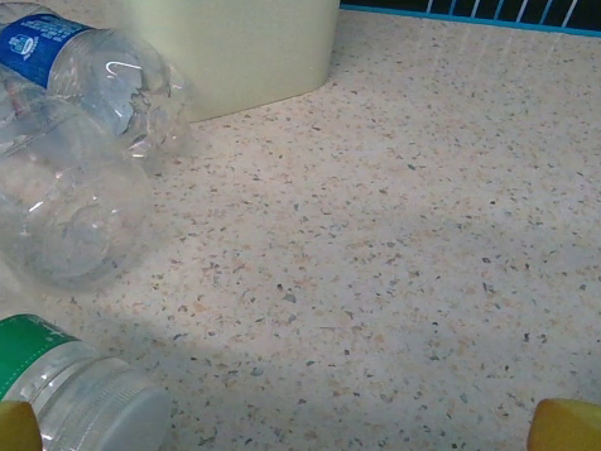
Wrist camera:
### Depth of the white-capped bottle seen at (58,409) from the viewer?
4.6 in.

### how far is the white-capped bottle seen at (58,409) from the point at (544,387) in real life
6.4 in.

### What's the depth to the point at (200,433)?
6.3 in.

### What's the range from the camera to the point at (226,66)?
10.6 in.

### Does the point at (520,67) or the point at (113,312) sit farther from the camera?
The point at (520,67).

